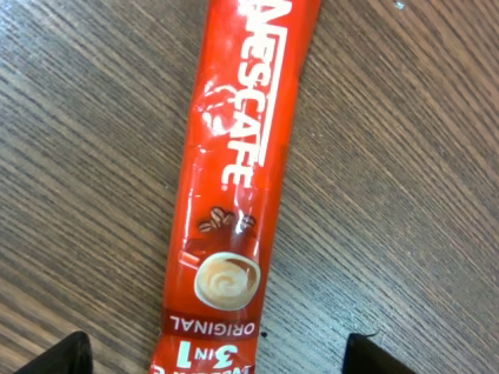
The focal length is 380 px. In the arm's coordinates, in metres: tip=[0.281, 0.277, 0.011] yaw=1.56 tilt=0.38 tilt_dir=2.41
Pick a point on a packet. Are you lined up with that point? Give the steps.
Packet: pixel (259, 29)
Where the gripper would land: (207, 333)
Error right in the image ≈ 0.012 m
Error up in the image ≈ 0.079 m
Image right, in the arm's axes = (cos(yaw), sin(yaw)) = (cos(1.56), sin(1.56)) = (0.011, 1.000)
Image up, in the arm's axes = (-sin(yaw), cos(yaw)) = (-1.000, 0.011)
Move = error right × image right + error up × image up = 0.012 × (0.011, 1.000) + 0.079 × (-1.000, 0.011) = (-0.079, 0.013) m
New position = tip + move = (0.281, 0.277) + (-0.079, 0.013) = (0.202, 0.290) m
Length of the move = √((-0.079)² + 0.013²) = 0.080 m
Lined up (within 0.02 m)? 0.080 ≥ 0.02, so no
